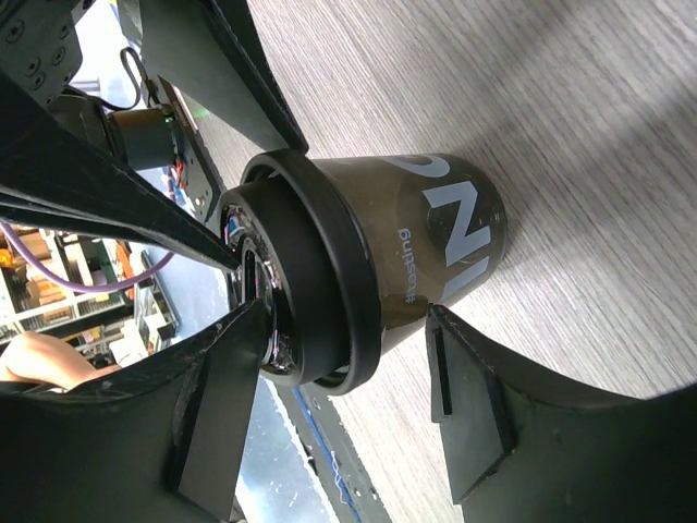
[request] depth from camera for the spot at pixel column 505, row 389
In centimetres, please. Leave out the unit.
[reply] 7.5
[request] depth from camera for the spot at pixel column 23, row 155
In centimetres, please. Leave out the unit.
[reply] 8.6
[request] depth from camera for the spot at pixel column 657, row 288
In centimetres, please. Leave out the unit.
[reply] 14.8
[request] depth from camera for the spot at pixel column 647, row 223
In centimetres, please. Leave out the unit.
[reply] 14.4
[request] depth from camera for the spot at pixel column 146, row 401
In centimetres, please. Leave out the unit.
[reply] 6.5
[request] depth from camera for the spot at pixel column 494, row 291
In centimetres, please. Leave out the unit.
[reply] 20.3
